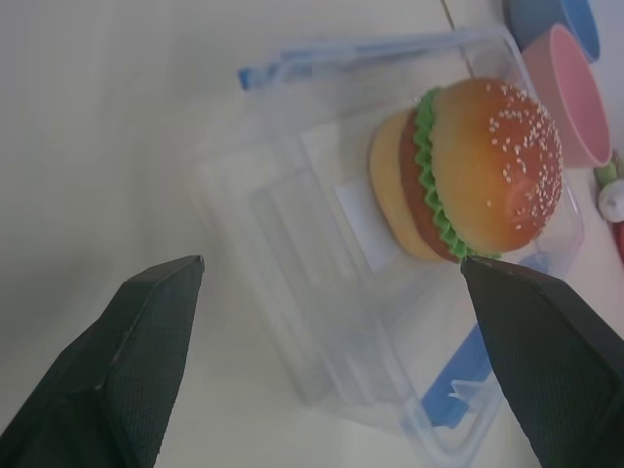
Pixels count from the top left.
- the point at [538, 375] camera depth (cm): 7.0
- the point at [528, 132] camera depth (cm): 18.2
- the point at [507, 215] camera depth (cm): 17.8
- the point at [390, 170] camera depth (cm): 19.7
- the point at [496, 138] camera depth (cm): 17.6
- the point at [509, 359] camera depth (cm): 7.9
